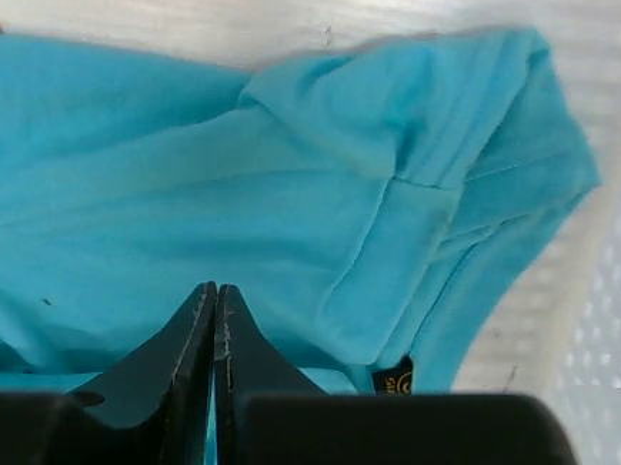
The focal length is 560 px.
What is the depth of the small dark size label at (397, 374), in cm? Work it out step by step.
True size ≈ 1.4 cm
Endpoints: (374, 373), (411, 375)
Size in pixels = √((411 − 374)² + (375 − 373)²) = 37 px
Distance = focal length × true size / size in pixels = 560 × 1.4 / 37 = 21.2 cm
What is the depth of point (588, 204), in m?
0.190
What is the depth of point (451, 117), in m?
0.161
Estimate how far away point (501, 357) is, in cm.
21.9
